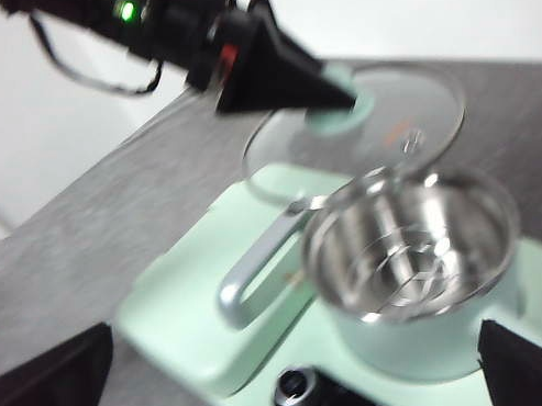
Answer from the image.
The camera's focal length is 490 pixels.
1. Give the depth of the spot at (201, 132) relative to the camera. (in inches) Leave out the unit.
35.3
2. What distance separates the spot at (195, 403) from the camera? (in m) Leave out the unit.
0.482
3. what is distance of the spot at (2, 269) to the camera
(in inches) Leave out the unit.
31.1
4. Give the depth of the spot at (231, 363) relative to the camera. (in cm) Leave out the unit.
39.9
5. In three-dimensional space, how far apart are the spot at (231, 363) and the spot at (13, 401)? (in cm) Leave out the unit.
32.6
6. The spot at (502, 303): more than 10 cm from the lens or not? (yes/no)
yes
